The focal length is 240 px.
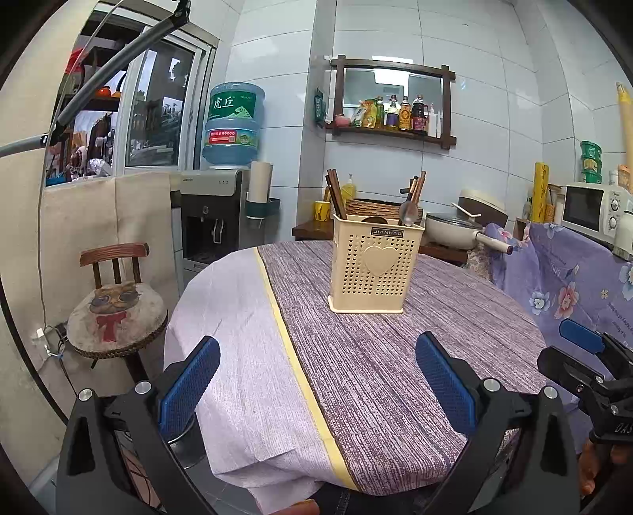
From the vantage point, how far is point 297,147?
1020mm

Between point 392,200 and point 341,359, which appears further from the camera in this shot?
point 392,200

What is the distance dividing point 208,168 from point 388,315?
0.989m

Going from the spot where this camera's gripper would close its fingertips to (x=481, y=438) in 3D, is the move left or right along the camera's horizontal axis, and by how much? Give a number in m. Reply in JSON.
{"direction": "right", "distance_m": 0.044}

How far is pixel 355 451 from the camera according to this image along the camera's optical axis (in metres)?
0.162

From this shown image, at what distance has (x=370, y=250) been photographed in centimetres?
36.0

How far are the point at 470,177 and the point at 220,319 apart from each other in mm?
1472

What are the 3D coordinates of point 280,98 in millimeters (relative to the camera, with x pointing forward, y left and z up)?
(957, 176, 804)

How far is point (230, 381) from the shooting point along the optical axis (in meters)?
0.230

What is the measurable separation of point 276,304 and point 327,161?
120.7 centimetres

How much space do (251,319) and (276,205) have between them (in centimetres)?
76.5

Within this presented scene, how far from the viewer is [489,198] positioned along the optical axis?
1.009 metres

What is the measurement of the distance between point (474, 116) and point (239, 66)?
1394 millimetres

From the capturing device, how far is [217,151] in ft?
2.896

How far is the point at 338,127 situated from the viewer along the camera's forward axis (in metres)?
1.224

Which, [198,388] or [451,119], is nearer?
[198,388]

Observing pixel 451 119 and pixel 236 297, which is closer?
pixel 236 297

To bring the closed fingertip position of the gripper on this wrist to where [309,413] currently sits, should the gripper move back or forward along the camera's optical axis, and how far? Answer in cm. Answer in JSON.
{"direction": "forward", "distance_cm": 7.1}

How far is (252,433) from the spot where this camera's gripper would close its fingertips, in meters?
0.135

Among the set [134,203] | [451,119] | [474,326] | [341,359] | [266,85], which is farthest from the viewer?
[451,119]

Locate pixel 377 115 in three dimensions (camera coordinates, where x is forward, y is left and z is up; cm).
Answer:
(114.3, -33.5, 83.8)

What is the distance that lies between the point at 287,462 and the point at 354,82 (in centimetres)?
167.5

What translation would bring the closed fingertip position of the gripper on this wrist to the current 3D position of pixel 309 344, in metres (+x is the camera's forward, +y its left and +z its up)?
(0.179, 0.011, -0.069)

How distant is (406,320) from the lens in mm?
384

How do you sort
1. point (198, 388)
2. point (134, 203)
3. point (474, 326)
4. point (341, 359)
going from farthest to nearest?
point (134, 203)
point (474, 326)
point (341, 359)
point (198, 388)

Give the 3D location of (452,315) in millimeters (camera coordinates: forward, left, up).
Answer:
(405, -258, -94)

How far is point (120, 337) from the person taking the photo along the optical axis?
389 millimetres
